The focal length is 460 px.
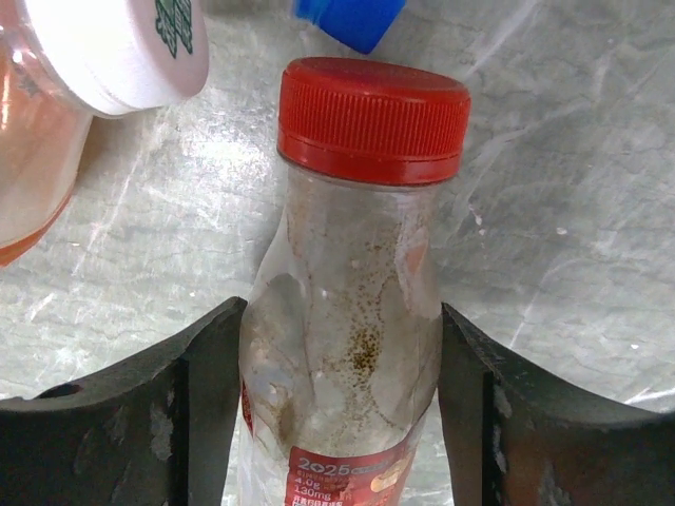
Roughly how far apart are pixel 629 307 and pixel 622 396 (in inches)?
1.79

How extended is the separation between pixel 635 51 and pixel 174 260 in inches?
5.98

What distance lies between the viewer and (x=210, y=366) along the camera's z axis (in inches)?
3.57

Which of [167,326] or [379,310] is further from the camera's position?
[167,326]

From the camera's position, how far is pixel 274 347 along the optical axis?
0.117m

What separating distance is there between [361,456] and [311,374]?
1.05 inches

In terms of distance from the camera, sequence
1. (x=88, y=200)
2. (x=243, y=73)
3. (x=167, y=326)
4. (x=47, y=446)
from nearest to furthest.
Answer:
(x=47, y=446), (x=243, y=73), (x=88, y=200), (x=167, y=326)

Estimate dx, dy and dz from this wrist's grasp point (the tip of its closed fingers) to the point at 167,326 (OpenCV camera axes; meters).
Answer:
(-0.067, 0.010, 0.028)

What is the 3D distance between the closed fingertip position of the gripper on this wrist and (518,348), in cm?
6.9

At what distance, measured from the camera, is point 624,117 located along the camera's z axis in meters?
0.120

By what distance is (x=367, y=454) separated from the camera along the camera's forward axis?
0.386 feet

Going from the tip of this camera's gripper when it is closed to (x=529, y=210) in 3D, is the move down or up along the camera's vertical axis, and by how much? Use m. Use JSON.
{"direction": "up", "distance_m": 0.032}

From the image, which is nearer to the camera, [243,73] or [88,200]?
[243,73]

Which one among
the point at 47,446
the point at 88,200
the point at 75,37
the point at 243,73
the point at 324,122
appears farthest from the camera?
the point at 88,200

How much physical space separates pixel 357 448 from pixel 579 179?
0.099 m

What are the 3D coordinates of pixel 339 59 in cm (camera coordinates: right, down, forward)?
(0.1, -4.9, 11.6)

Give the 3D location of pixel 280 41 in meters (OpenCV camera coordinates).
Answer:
(-0.015, -0.056, 0.121)

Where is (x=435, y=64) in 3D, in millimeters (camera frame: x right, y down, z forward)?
(26, -50, 119)

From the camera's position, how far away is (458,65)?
11.9 cm

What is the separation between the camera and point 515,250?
145 mm

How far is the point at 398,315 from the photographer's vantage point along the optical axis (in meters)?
0.112

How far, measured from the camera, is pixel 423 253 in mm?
118

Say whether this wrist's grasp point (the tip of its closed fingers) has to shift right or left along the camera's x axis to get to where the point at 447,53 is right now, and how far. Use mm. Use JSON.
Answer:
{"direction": "right", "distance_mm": 27}

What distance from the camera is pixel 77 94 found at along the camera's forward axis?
8.0 centimetres

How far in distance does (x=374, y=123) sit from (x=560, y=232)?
8.0cm

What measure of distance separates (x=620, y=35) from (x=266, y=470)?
148 mm

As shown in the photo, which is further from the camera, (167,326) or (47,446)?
(167,326)
